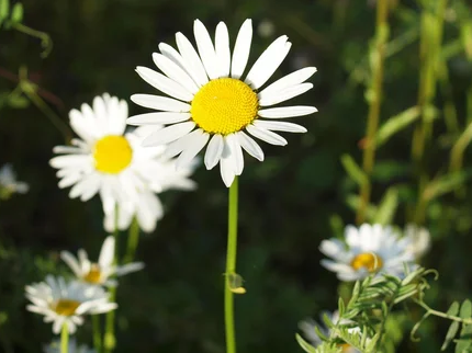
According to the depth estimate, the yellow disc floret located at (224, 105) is 13.1 inches from the camera.
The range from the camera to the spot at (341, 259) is 15.9 inches.
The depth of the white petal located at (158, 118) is 13.0 inches.
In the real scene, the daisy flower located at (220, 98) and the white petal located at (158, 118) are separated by 0.7 inches, point to point.
